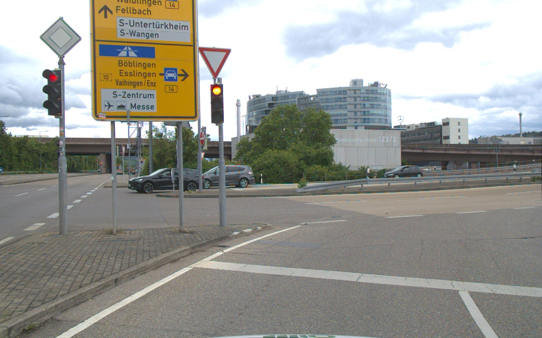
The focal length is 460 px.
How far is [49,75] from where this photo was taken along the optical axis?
30.3 ft

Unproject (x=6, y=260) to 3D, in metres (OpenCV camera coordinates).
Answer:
(-3.90, 1.30, 6.61)

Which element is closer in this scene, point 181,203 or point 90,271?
point 90,271

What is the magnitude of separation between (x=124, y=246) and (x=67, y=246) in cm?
100

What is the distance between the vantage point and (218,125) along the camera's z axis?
10.8m

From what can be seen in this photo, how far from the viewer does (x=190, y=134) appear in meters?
56.2

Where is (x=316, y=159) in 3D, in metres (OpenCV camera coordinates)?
(4.89, -0.79, 53.92)

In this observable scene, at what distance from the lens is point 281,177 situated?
169 ft

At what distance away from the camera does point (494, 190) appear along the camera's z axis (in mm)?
26390

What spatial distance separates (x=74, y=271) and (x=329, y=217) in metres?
9.20

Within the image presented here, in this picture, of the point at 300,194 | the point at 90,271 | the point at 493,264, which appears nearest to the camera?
the point at 90,271

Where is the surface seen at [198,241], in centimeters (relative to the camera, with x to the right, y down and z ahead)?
(-144, 135, 853)

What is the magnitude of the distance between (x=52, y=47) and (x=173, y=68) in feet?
8.19

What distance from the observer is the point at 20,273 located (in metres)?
5.87

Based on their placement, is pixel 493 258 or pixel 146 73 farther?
pixel 146 73

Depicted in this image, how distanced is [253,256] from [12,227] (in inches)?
301

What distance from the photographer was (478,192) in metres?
24.9

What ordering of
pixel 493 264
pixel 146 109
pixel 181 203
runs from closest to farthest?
1. pixel 493 264
2. pixel 146 109
3. pixel 181 203

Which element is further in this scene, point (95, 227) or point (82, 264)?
point (95, 227)

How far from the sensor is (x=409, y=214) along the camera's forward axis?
14.7 meters

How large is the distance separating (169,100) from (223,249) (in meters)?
3.57

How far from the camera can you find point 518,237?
10.0m

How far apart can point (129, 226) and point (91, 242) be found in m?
3.74
